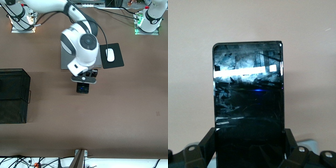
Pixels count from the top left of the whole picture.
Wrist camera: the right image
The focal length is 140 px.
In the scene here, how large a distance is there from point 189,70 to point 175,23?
4.66 inches

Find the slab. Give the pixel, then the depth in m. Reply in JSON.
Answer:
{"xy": [248, 98], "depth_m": 0.150}

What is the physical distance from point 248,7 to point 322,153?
35.0 centimetres

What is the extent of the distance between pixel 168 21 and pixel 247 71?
31.3cm

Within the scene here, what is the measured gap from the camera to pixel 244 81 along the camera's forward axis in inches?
5.94

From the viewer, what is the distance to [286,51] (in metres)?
0.35

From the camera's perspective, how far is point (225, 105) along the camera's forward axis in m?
0.15

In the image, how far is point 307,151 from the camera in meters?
0.10

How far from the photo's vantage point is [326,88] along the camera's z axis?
1.182 feet

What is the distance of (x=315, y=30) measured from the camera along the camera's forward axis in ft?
1.13

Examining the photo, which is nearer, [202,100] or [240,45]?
[240,45]

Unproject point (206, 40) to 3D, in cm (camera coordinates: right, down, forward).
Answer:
(-11.3, -10.9, 34.9)

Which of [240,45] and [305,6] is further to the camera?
[305,6]

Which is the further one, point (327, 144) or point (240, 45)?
point (327, 144)

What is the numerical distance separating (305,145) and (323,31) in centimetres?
31.6

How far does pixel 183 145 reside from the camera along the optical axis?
14.79 inches

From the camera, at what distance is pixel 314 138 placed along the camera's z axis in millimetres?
375

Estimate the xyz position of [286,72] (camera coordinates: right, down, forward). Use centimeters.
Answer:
(9.1, -2.9, 35.6)
